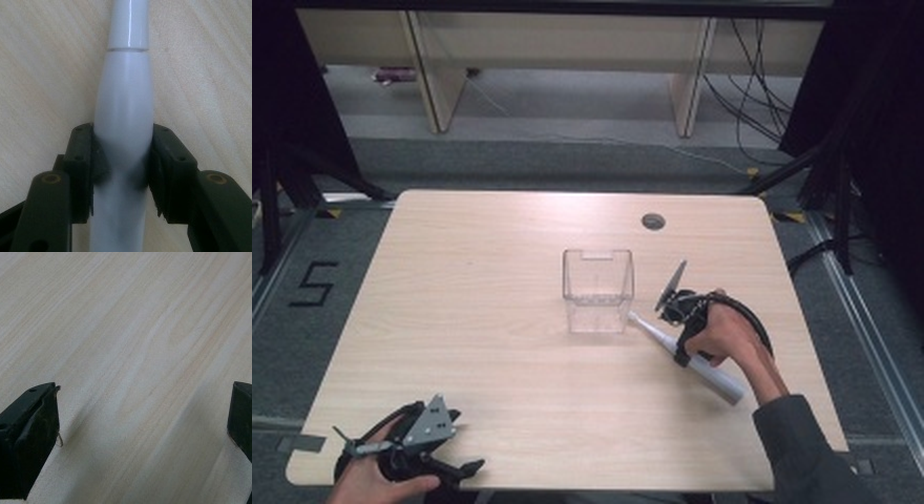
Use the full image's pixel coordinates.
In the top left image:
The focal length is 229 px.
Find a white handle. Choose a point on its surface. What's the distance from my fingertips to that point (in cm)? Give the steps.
Where the fingertips would meet: pixel (116, 139), depth ≈ 11.2 cm
White handle: pixel (125, 105), depth ≈ 7.6 cm
Ahead = object depth − fingertip depth = 7.6 − 11.2 = -3.6 cm
Right of the fingertips ≈ 0.0 cm
Down from the fingertips ≈ -1.3 cm
Distance = √(ahead² + right² + down²) = √((-3.6)² + 0.0² + (-1.3)²) = 3.8 cm
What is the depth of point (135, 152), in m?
0.080
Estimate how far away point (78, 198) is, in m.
0.071
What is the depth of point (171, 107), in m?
0.110
